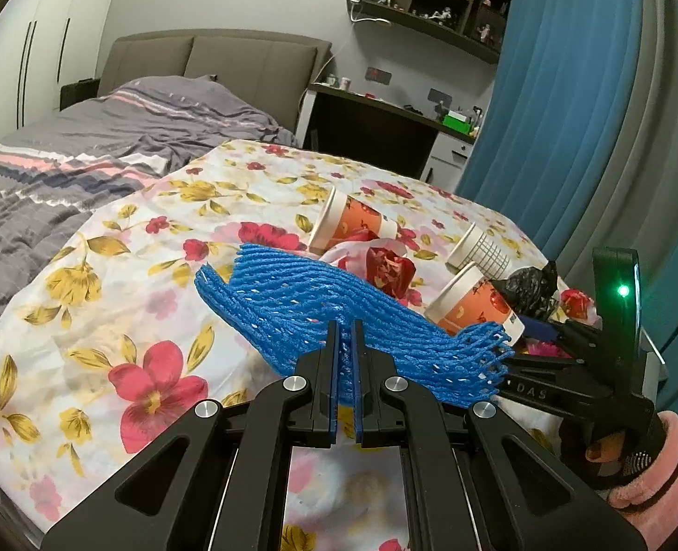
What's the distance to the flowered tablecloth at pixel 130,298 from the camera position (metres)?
I'd say 0.188 metres.
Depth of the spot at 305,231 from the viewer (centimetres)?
Around 34.4 centimetres.
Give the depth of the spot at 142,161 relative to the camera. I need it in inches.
Roughly 23.7 inches.
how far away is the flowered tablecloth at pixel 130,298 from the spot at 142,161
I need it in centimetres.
I'd say 65.1 centimetres.
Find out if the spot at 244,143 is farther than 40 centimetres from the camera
Yes.
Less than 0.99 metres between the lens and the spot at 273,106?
No.
